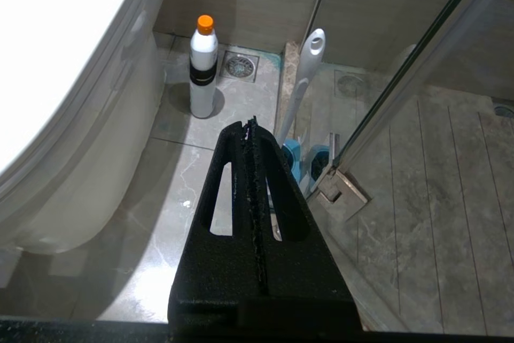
Question: The camera defines the axes x right, y down, z forward. What's the position of the cleaner relative to it in cm?
Answer: (-1.1, -21.9, 67.7)

